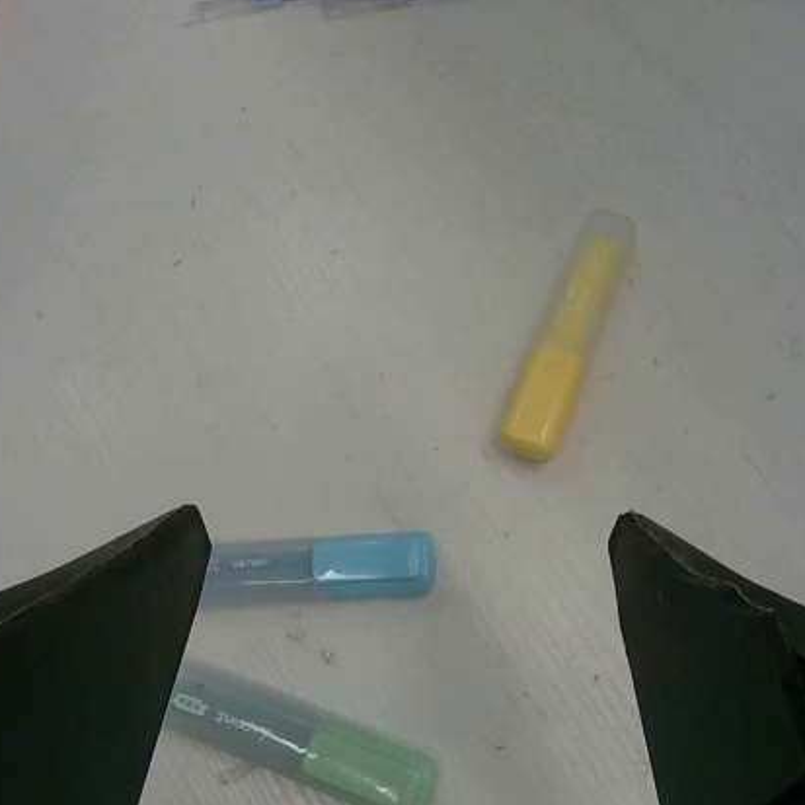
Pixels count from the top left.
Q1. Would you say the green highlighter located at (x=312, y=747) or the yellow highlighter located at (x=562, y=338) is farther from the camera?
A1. yellow highlighter

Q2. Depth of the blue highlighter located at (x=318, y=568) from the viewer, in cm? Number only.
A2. 27.9

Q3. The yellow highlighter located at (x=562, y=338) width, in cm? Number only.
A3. 2.3

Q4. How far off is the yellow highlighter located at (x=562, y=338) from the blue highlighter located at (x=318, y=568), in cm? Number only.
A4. 13.2

